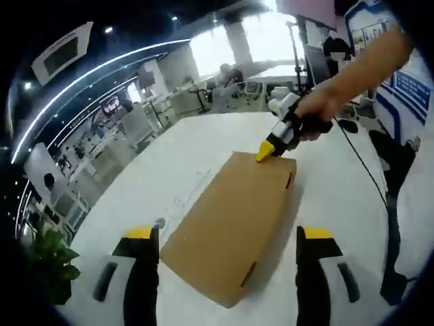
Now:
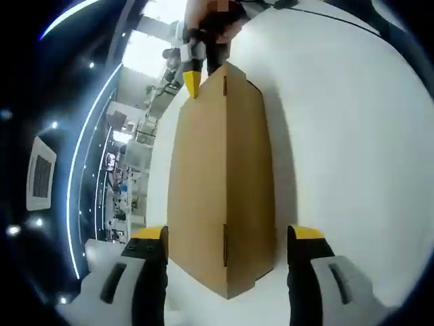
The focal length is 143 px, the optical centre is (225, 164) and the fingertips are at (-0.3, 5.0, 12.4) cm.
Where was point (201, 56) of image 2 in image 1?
[286, 140]
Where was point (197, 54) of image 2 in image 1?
[285, 137]
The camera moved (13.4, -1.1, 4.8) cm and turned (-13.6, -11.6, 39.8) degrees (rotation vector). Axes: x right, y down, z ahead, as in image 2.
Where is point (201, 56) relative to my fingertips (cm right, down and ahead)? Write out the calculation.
Match in image 1: (286, 140)
Lens distortion: too large to triangulate
Depth ≈ 17.5 cm
Right of the camera ≈ -3.8 cm
Down from the camera ≈ -17.1 cm
Offset = (right, down, depth) - fingertips = (-3.8, -17.1, 17.5) - (-0.3, 5.0, 12.4) = (-3.5, -22.1, 5.1) cm
Between the fingers? no
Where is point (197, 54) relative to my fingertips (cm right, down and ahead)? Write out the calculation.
Match in image 1: (285, 137)
Lens distortion: too large to triangulate
Depth ≈ 17.5 cm
Right of the camera ≈ -4.4 cm
Down from the camera ≈ -17.5 cm
Offset = (right, down, depth) - fingertips = (-4.4, -17.5, 17.5) - (-0.3, 5.0, 12.4) = (-4.1, -22.5, 5.1) cm
Between the fingers? no
